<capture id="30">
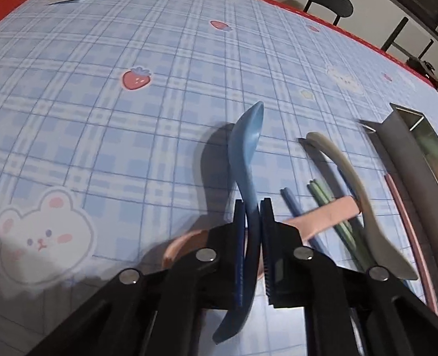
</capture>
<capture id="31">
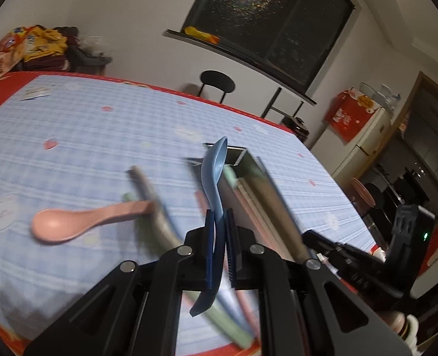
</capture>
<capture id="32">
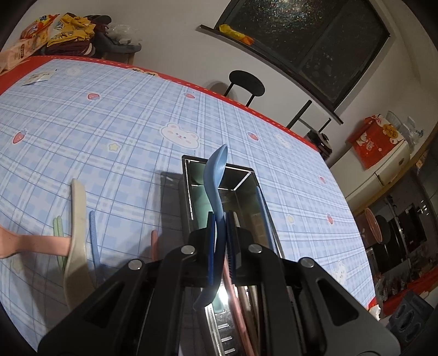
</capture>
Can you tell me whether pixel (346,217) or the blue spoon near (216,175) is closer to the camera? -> blue spoon near (216,175)
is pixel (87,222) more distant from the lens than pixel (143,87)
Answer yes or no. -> No.
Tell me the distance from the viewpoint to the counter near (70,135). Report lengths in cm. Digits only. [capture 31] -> 22.0
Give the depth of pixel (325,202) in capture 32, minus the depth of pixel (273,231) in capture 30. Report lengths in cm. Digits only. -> 26.8
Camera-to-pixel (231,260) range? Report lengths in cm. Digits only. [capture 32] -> 7.7
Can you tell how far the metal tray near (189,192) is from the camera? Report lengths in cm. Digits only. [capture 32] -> 14.9
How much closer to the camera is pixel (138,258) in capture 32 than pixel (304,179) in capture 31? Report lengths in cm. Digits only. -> 35.0
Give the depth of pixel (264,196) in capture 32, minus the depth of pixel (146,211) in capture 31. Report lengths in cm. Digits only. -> 7.2
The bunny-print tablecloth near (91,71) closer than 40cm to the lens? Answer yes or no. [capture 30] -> Yes.
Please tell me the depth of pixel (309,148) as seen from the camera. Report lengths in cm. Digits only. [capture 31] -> 210.8
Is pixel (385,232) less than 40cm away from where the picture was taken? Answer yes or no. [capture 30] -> Yes.
